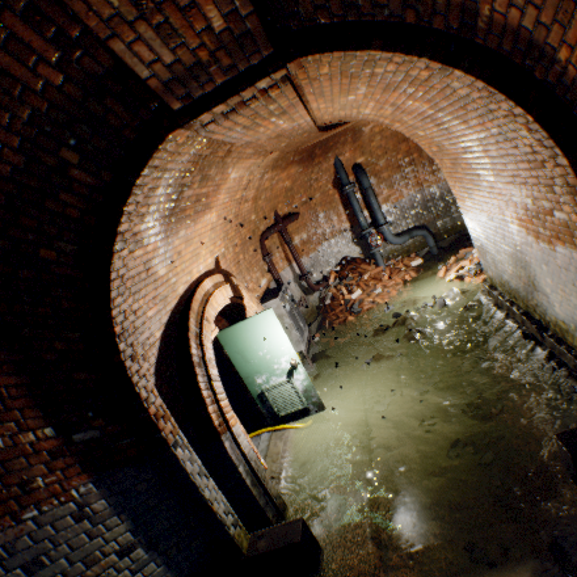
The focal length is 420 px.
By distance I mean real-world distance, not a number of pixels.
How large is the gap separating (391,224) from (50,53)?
1056cm

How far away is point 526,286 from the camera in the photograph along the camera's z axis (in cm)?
609

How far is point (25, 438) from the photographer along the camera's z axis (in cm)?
296

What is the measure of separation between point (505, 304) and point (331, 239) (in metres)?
6.14

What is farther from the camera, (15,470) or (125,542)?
(125,542)

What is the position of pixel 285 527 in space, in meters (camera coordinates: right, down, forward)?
(-0.03, 2.68, 4.44)

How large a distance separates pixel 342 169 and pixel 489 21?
30.2 ft

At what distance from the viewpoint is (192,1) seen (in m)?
2.49

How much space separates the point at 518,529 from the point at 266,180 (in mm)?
8145

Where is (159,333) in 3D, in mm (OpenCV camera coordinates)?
(-1489, 550, 4937)

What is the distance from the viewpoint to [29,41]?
242 centimetres

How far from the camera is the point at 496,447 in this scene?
5.04 metres

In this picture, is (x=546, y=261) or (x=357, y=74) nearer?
(x=357, y=74)

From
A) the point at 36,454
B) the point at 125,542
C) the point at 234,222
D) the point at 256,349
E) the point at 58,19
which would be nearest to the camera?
the point at 58,19

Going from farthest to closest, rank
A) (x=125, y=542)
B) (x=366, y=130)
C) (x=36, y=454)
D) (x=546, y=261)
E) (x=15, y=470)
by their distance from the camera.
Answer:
1. (x=366, y=130)
2. (x=546, y=261)
3. (x=125, y=542)
4. (x=36, y=454)
5. (x=15, y=470)

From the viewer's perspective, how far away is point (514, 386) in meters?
5.85

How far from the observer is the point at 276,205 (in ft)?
35.9

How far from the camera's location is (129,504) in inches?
139

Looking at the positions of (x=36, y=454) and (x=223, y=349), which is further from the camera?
(x=223, y=349)

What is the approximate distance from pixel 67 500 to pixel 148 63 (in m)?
3.04

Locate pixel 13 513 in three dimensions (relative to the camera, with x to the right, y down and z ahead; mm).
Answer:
(-1774, 1467, 2677)

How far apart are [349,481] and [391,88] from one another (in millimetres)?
4979

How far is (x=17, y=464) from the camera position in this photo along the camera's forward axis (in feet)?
9.31
